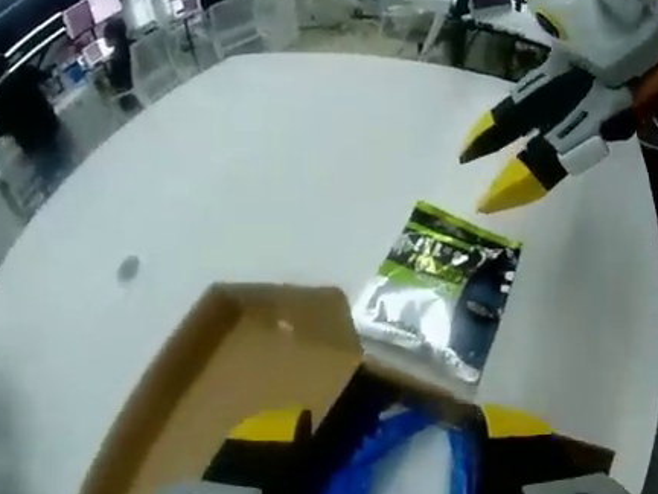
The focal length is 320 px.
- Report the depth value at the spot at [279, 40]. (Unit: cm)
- 322.6 cm.
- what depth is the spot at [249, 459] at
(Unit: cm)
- 7.6 cm.
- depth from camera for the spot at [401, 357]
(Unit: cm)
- 24.1 cm.
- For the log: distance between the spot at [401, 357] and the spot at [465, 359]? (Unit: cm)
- 5.2 cm.
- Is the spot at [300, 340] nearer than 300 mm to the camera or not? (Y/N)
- Y.
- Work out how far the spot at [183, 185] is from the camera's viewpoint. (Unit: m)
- 0.456 m.
